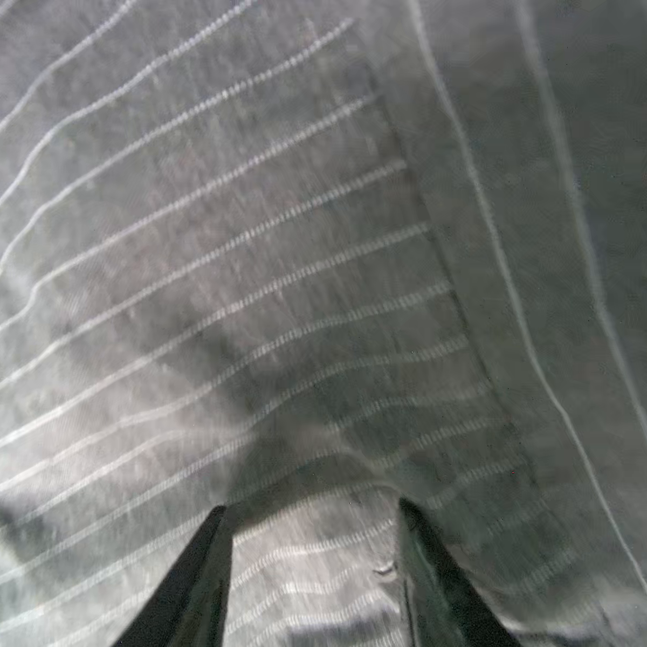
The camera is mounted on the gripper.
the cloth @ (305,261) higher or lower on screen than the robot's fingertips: higher
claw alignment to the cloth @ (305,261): right 0.0 inches, then up 2.4 inches
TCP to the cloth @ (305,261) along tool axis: 0.7 inches
